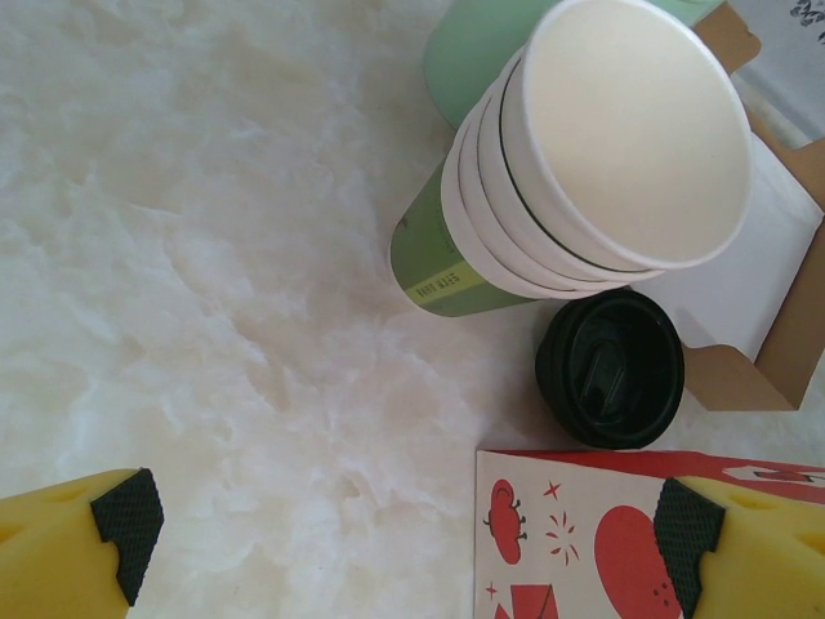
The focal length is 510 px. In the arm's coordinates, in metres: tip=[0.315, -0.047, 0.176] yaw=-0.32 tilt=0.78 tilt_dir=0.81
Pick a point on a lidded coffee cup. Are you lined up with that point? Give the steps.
Lidded coffee cup: pixel (609, 368)
Going straight down, the gripper lands at: (271, 456)
Error right in the image ≈ 0.187 m
Error up in the image ≈ 0.050 m
Image right, in the arm's axes = (cos(yaw), sin(yaw)) = (cos(-0.32), sin(-0.32)) = (0.949, -0.315)
Image up, in the arm's axes = (-sin(yaw), cos(yaw)) = (0.315, 0.949)
Move = error right · image right + error up · image up = 0.187 · (0.949, -0.315) + 0.050 · (0.315, 0.949) = (0.193, -0.011) m
Goal = tip + move = (0.315, -0.047) + (0.193, -0.011) = (0.508, -0.058) m
Distance to move = √(0.193² + (-0.011)²) = 0.193 m
Lined up (within 0.02 m)? 0.193 ≥ 0.02, so no
